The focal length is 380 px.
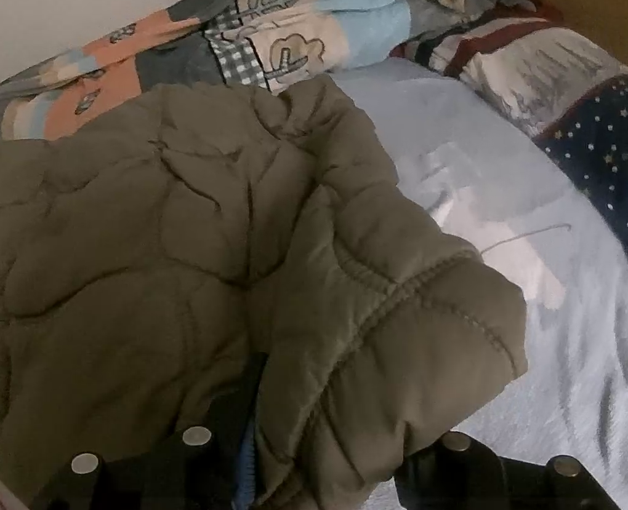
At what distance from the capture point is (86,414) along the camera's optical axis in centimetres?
11.8

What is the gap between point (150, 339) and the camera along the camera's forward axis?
0.439ft

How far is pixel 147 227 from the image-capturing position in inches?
6.21

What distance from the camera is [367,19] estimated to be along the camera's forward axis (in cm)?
49.3

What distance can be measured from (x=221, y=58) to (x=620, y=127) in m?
0.542

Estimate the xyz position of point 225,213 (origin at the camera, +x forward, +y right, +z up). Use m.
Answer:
(0.157, -0.038, 0.018)

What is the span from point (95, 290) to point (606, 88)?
23.43 inches

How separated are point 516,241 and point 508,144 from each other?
0.619 ft

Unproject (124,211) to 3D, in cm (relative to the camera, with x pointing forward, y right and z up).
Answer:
(16.2, -9.0, 2.1)

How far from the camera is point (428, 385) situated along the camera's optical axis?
7.9 centimetres

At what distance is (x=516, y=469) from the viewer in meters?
0.064

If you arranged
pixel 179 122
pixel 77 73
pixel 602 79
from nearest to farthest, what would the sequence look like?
pixel 179 122 < pixel 602 79 < pixel 77 73

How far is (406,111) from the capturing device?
480 mm

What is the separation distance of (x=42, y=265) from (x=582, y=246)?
0.411 m

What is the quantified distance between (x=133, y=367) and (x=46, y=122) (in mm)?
521

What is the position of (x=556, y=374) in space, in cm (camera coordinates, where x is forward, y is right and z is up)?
(20.3, 16.0, -7.8)

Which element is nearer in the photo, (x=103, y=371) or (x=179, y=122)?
(x=103, y=371)

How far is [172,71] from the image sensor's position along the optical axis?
0.472m

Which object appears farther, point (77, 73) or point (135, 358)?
point (77, 73)

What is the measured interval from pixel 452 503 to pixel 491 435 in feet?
0.504

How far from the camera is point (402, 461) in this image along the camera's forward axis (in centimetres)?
7.7

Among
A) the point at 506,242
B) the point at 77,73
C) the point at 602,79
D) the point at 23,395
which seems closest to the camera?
the point at 23,395

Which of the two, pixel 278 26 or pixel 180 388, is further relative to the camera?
pixel 278 26
